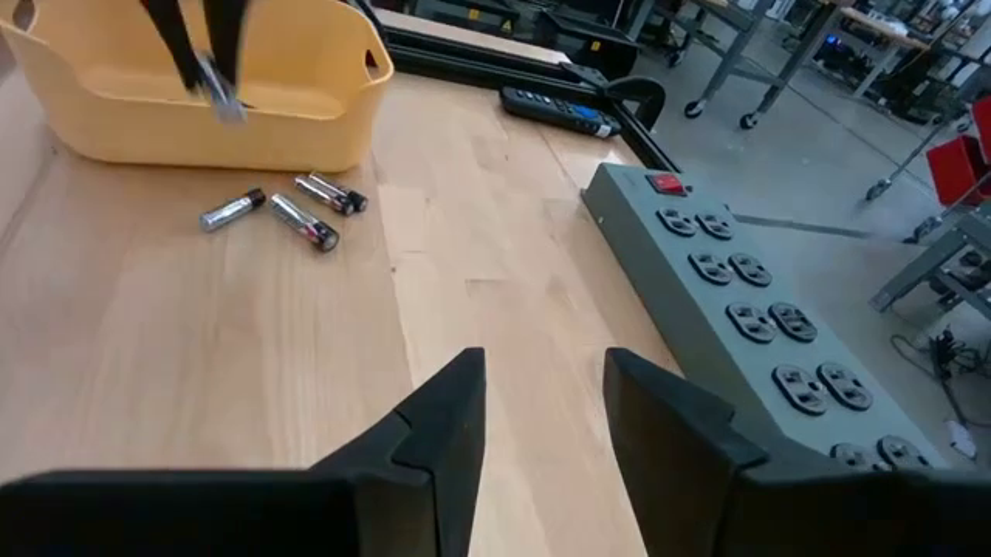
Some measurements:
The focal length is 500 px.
In the gripper's camera frame: up or down to point at the orange plastic bin at (90,53)? Answer in a sentence.

Shift up, then it points at the orange plastic bin at (90,53).

Determine if the end effector, advanced 47 centimetres along its pointing direction, would still be short of the battery at (250,201). Reply YES or NO.

NO

Is the orange plastic bin at (90,53) on the gripper's right or left side? Tell me briefly.

Left!

